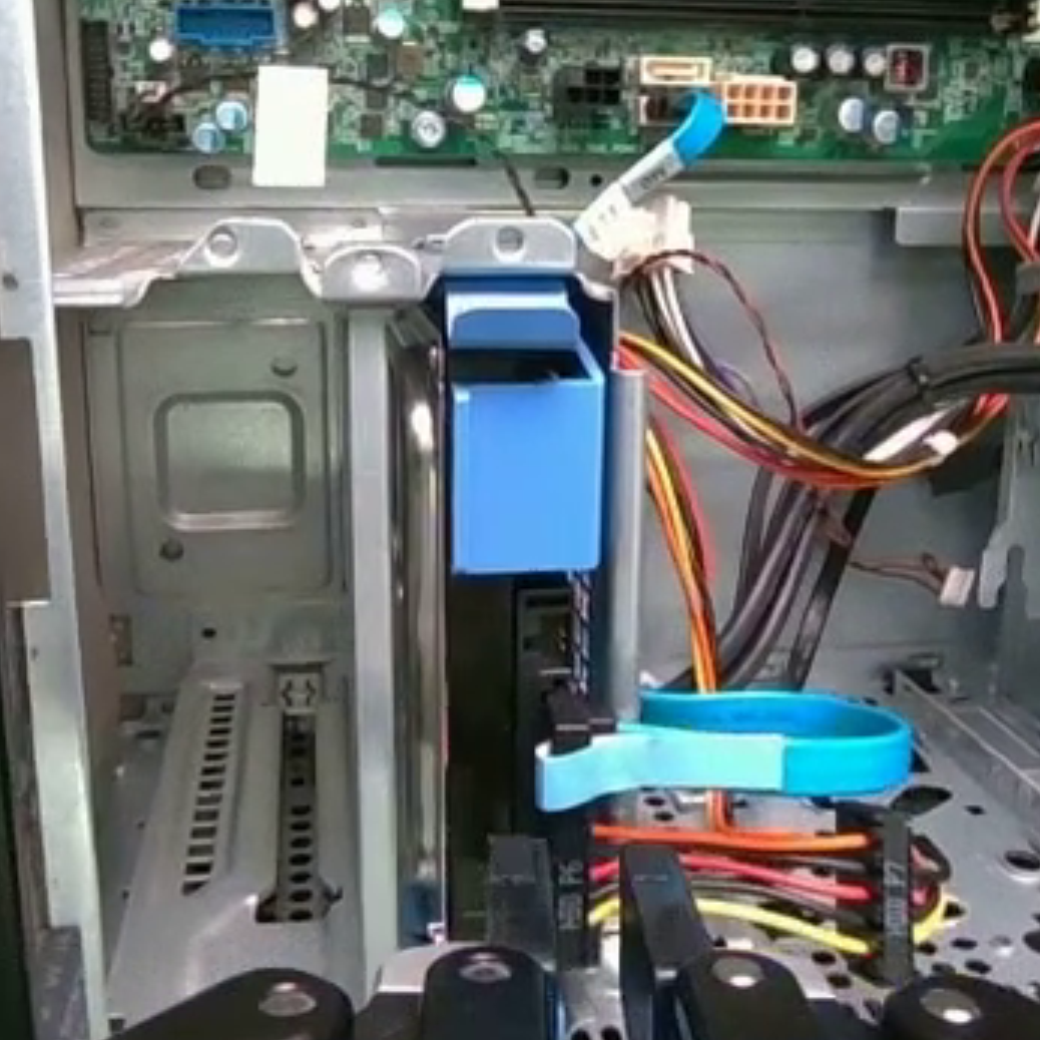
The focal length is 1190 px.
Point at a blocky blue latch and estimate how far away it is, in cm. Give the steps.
Pixel: (521, 371)
Endpoints: (451, 428), (604, 423)
Span in pixels = √((604 - 451)² + (428 - 423)²) = 153 px
Real span ≈ 2.1 cm
Depth = focal length · real span / span in pixels = 1190 · 2.1 / 153 = 16.3 cm
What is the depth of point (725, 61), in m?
0.294
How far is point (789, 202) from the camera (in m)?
0.317
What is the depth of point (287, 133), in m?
0.225
